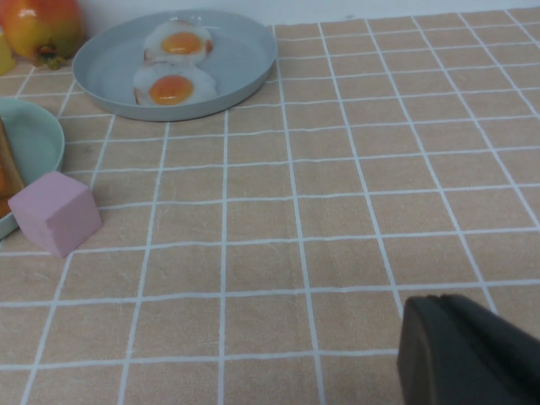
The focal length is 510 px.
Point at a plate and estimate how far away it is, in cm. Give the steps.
Location: (239, 62)
Opposite edges: (75, 79), (277, 52)
Size in pixels = √((277 - 75)² + (79 - 52)²) = 204 px
Actual size ≈ 18.4 cm
Distance = focal length · actual size / size in pixels = 510 · 18.4 / 204 = 46.0 cm
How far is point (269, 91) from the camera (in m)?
0.448
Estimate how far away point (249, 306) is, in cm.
28.3
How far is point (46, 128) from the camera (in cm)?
40.6
